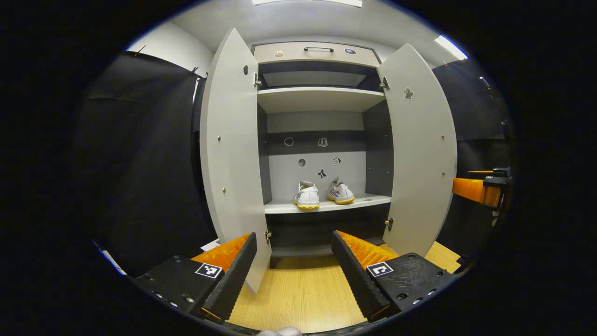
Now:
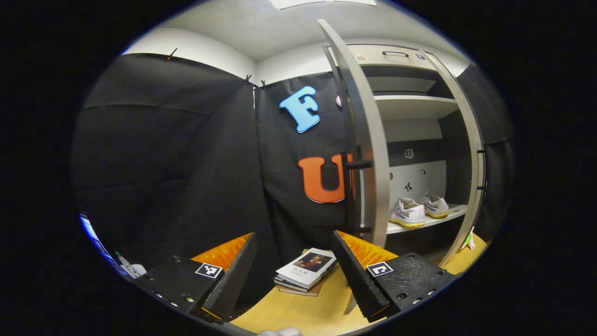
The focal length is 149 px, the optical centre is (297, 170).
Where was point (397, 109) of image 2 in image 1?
[307, 100]
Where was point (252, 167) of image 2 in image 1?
[184, 153]
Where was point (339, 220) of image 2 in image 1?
hidden
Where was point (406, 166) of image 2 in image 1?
[318, 154]
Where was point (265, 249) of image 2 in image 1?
[199, 233]
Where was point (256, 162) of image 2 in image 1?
[188, 148]
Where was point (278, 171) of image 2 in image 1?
hidden
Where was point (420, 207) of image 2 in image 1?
[311, 189]
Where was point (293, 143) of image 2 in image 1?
hidden
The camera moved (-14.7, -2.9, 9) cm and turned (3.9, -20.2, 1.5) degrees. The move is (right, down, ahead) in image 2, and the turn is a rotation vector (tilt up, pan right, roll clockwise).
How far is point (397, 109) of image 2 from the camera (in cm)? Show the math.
Same point in image 1: (307, 100)
Lens distortion: too large to triangulate
Estimated depth ≈ 40.2 cm
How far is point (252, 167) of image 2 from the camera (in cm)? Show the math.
Same point in image 1: (184, 153)
Lens distortion: too large to triangulate
Estimated depth ≈ 87.0 cm
